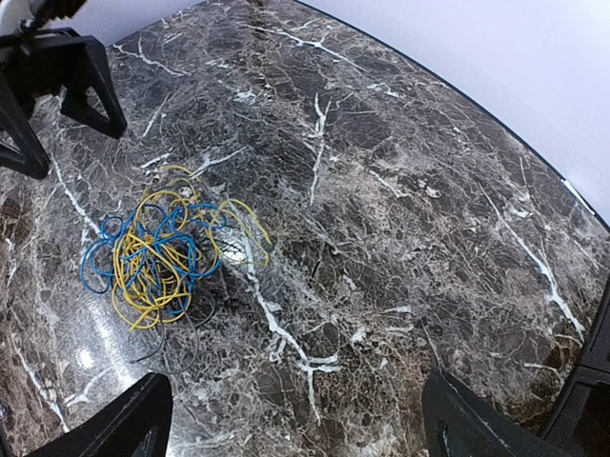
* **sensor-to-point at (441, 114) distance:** 0.369 metres.
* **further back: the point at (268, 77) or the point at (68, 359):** The point at (268, 77).
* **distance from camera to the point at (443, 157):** 0.336 metres.
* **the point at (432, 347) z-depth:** 0.243 metres.
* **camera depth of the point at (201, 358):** 0.250 metres.
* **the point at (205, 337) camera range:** 0.258 metres.
